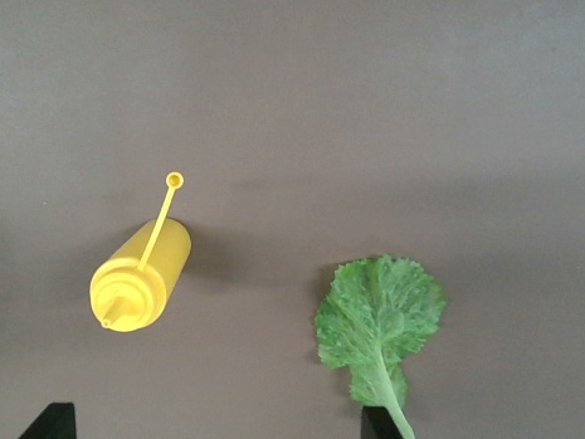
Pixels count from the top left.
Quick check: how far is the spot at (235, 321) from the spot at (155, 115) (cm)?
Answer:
About 20 centimetres.
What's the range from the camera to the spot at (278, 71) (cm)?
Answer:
About 41 centimetres.
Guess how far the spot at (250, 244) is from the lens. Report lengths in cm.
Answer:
About 44 centimetres.
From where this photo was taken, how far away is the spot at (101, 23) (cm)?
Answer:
About 39 centimetres.
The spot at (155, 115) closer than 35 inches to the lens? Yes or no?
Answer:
Yes.
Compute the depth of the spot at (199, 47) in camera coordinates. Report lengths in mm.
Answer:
About 401 millimetres.
